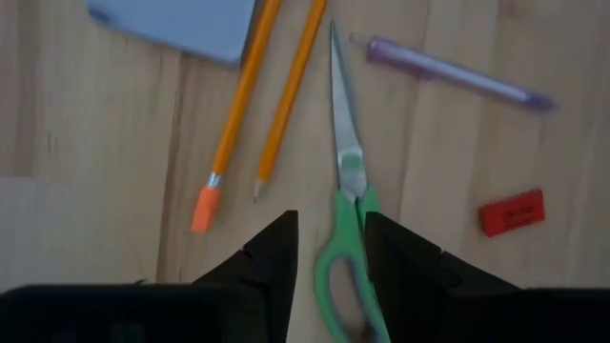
### how far is the scissors away from the gripper tips
A. 3.1 inches
B. 4.5 inches
A. 3.1 inches

### how far is the pinkish pen away from the gripper tips
A. 8.8 inches
B. 4.8 inches
C. 2.6 inches
D. 16.1 inches
B. 4.8 inches

### how far is the little red eraser away from the gripper tips
A. 4.0 inches
B. 6.2 inches
B. 6.2 inches

